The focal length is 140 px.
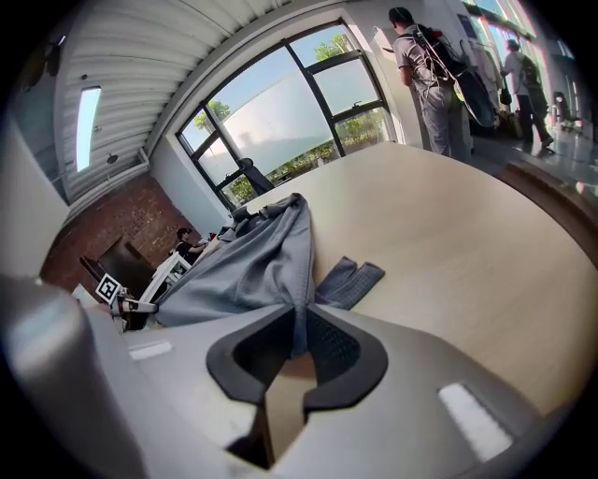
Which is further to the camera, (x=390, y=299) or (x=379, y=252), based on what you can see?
(x=379, y=252)

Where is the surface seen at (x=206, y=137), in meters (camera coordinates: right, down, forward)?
(-1.779, -1.816, 1.976)

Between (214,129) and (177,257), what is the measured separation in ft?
7.498

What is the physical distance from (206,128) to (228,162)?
79.1cm

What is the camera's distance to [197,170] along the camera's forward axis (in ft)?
7.548

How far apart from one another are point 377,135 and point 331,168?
2057 mm

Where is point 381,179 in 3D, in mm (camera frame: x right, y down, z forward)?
(197, -145, 315)

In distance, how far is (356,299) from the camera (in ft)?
0.475

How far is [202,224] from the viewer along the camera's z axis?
289.1 centimetres

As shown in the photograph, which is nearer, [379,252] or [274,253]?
[379,252]

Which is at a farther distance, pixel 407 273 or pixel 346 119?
pixel 346 119

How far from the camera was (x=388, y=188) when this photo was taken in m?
0.270

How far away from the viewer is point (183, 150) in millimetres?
2017

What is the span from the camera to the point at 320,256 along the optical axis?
0.215 metres

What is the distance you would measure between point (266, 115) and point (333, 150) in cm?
120.3

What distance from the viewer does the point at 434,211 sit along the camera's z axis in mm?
165

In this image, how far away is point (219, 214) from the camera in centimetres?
268.5
